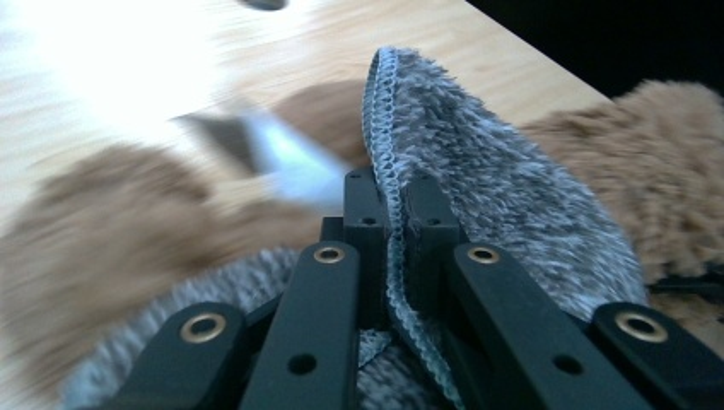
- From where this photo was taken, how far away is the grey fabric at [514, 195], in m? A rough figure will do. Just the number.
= 0.12
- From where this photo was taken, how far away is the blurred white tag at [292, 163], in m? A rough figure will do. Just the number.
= 0.25
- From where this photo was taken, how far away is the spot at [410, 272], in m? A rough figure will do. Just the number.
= 0.09
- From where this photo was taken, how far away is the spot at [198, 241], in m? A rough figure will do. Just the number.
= 0.20
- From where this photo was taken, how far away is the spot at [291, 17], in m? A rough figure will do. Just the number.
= 0.36
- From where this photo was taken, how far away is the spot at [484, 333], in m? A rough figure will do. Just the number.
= 0.06
